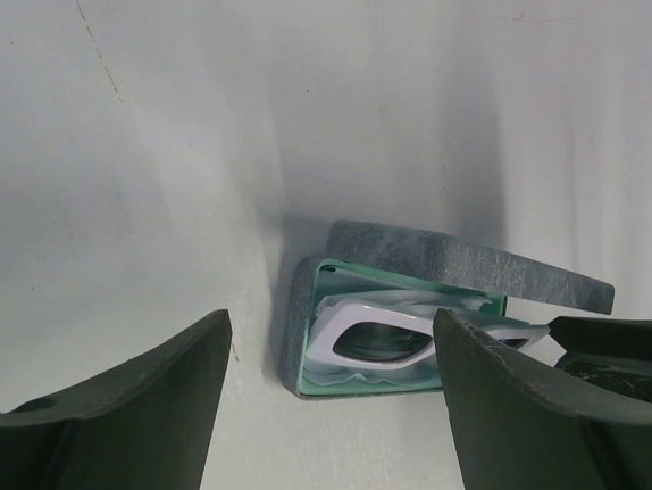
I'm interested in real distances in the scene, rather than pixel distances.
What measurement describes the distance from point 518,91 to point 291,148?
0.20 metres

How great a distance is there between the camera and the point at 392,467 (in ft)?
0.84

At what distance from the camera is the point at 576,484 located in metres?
0.06

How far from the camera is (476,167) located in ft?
0.96

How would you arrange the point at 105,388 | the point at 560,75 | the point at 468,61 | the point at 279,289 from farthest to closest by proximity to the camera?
the point at 560,75 → the point at 468,61 → the point at 279,289 → the point at 105,388

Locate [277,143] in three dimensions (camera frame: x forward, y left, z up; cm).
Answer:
(20.1, 2.2, 4.5)

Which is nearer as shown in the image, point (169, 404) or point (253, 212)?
point (169, 404)

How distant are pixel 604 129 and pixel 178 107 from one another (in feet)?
1.31

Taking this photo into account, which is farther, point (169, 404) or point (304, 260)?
point (304, 260)

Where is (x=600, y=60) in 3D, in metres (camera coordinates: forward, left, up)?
(0.396, -0.248, 0.166)

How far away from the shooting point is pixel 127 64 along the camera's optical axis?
0.16 metres

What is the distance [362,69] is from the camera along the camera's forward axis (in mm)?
230

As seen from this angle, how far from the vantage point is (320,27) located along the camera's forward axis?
0.21m

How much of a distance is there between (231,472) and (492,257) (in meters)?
0.14

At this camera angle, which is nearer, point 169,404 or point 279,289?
point 169,404

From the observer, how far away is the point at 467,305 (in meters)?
0.25

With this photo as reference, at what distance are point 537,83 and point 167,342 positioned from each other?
1.088ft

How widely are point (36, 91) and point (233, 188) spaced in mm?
74

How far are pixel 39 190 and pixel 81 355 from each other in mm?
58

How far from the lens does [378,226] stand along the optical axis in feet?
0.56

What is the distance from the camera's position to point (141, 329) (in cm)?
16.8

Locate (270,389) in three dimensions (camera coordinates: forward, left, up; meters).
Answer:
(0.204, 0.025, -0.067)

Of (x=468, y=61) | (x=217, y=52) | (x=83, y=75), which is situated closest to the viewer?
(x=83, y=75)
